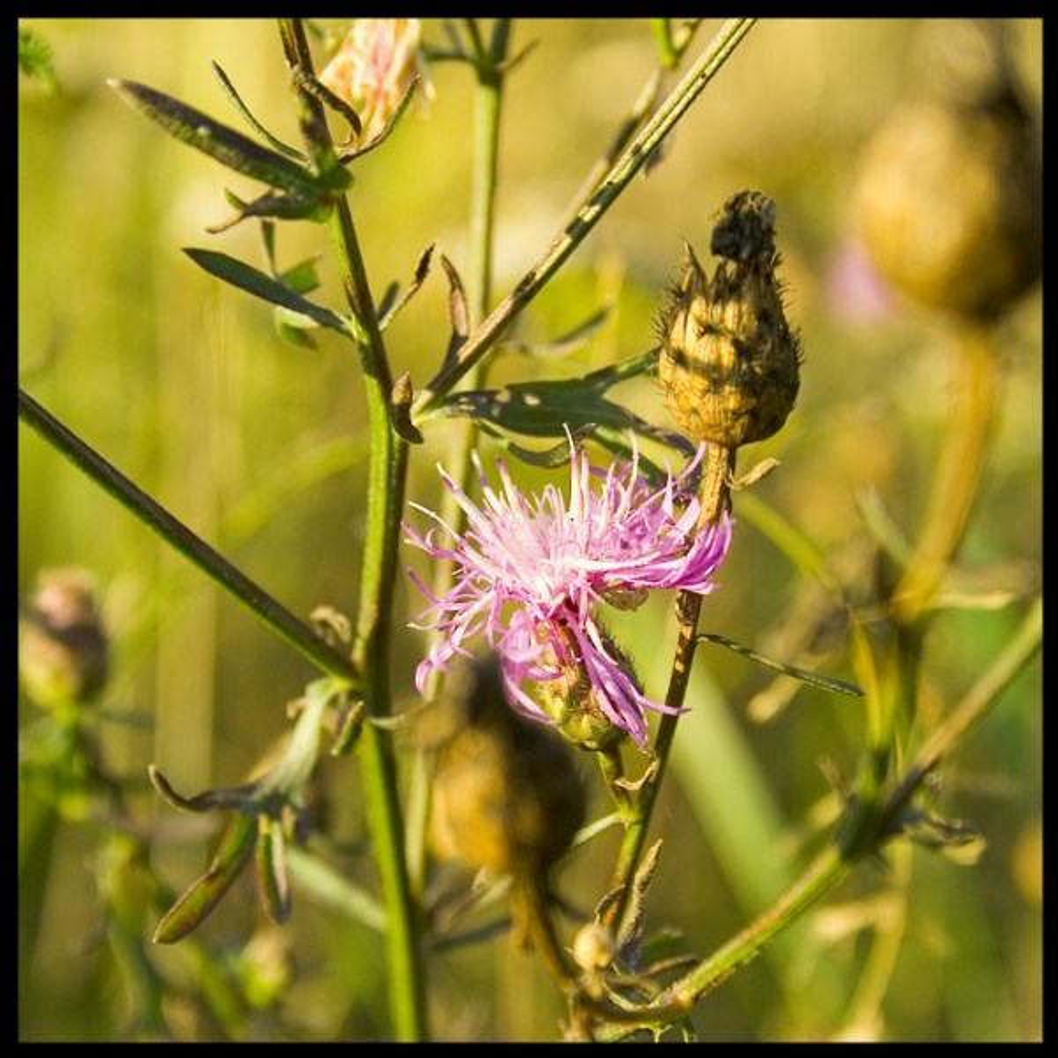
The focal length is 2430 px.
Before I do anything, I need to know how wide the pink flower located at (566, 575) is. Use inches. Number only.

1.0

Which lies at the greater depth: the green stem located at (371, 577) or the narrow green leaf located at (219, 140)?

green stem

Let's figure out how wide the green stem located at (371, 577) is. Use inches. Number only.

0.1

Along whichever side is longest, how long is the narrow green leaf located at (219, 140) (inches)? Number only.

0.7

Work out how far the thin branching stem located at (586, 212) is from the camera's viewpoint. Use inches. Number only.

7.5

